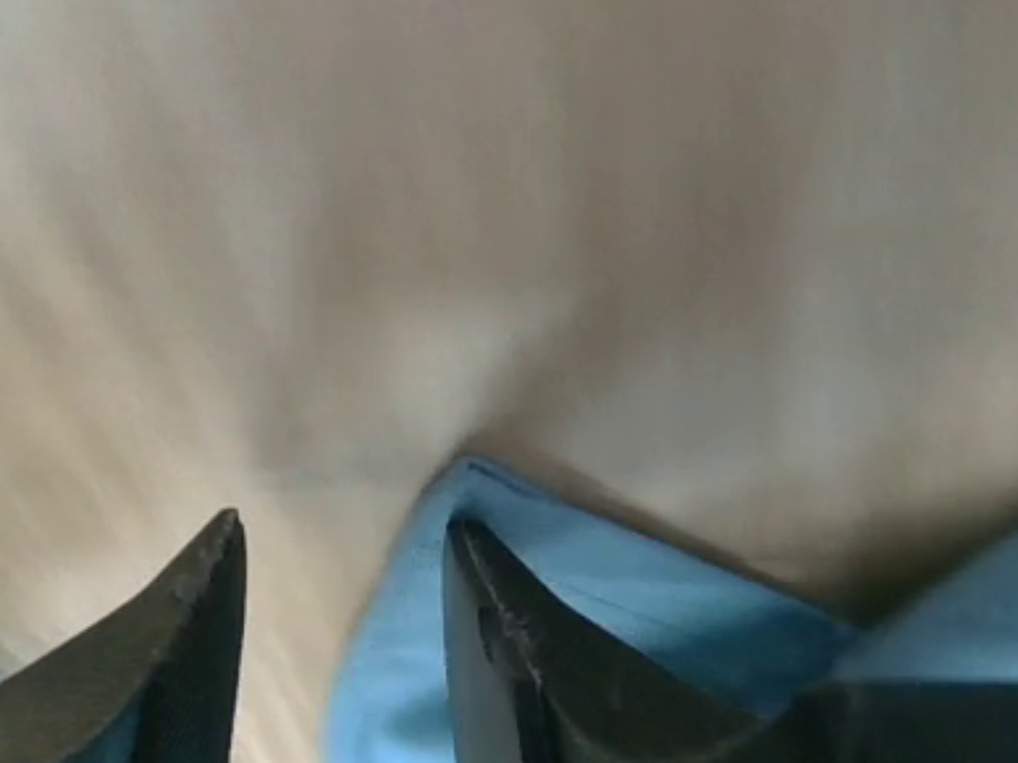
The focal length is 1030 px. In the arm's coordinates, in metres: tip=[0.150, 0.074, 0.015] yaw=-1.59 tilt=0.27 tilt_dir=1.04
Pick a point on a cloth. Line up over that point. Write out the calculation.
Cloth: at (728, 635)
Spot straight below the gripper: (363, 501)
Error right in the image ≈ 0.056 m
Error up in the image ≈ -0.013 m
Image right, in the arm's axes = (cos(yaw), sin(yaw)) = (cos(-1.59), sin(-1.59)) = (-0.019, -1.000)
Image up, in the arm's axes = (-sin(yaw), cos(yaw)) = (1.000, -0.019)
Move = error right × image right + error up × image up = 0.056 × (-0.019, -1.000) + (-0.013) × (1.000, -0.019) = (-0.014, -0.056) m
Target = tip + move = (0.150, 0.074) + (-0.014, -0.056) = (0.136, 0.018) m
Distance to move = √((-0.014)² + (-0.056)²) = 0.058 m
Lined up to begin with (within 0.02 m)? 0.058 ≥ 0.02, so no
